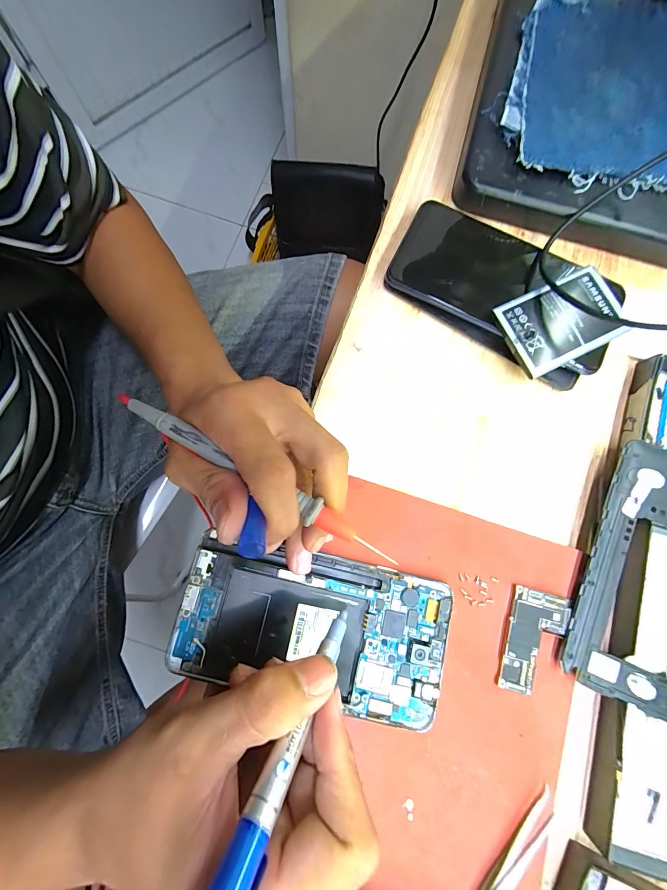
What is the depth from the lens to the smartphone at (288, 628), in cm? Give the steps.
Opposite edges: (182, 597), (444, 660)
Real size parallel to the image plane ≈ 15.1 cm
Size in pixels = √((444 - 182)² + (660 - 597)²) = 269 px
Focal length ≈ 330 px
Distance from the camera = focal length · real size / size in pixels = 330 · 15.1 / 269 = 18.5 cm
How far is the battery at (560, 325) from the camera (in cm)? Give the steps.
Opposite edges: (509, 348), (617, 299)
Real size parallel to the image plane ≈ 7.8 cm
Size in pixels = √((617 - 509)² + (348 - 299)²) = 119 px
Distance from the camera = focal length · real size / size in pixels = 330 · 7.8 / 119 = 21.6 cm
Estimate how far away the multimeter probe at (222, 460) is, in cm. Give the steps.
Opposite edges: (121, 394), (396, 564)
Real size parallel to the image plane ≈ 15.1 cm
Size in pixels = √((396 - 121)² + (564 - 394)²) = 323 px
Distance from the camera = focal length · real size / size in pixels = 330 · 15.1 / 323 = 15.4 cm
